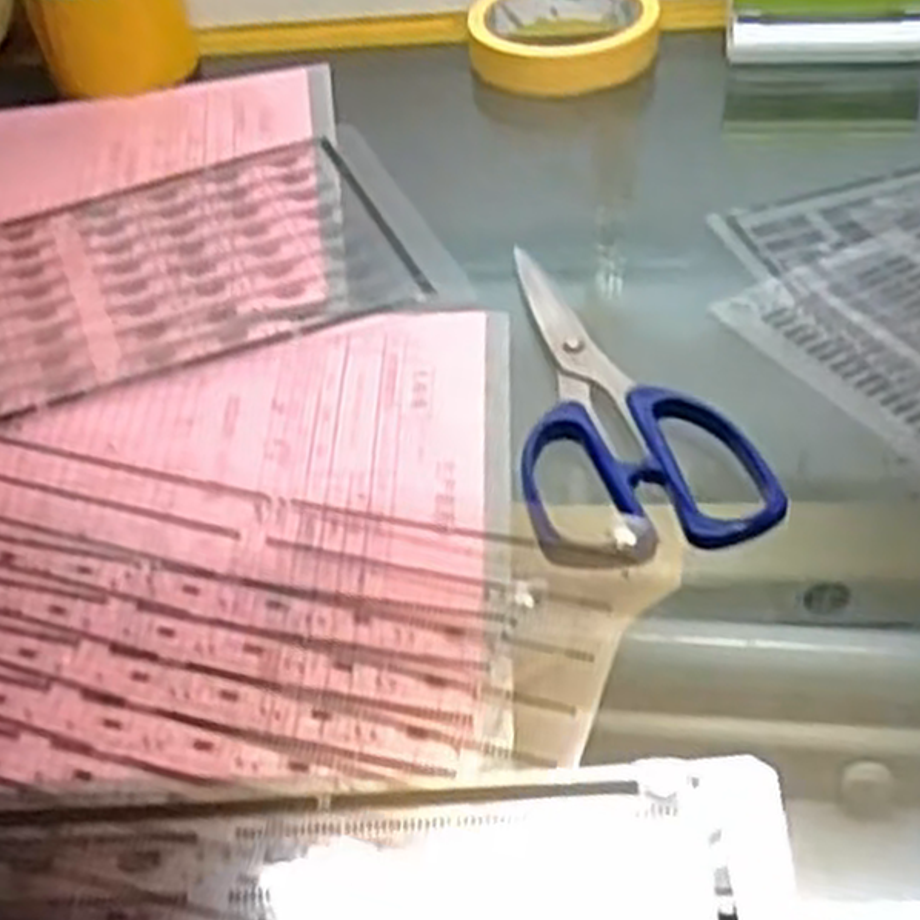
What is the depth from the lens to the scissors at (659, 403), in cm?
42.2
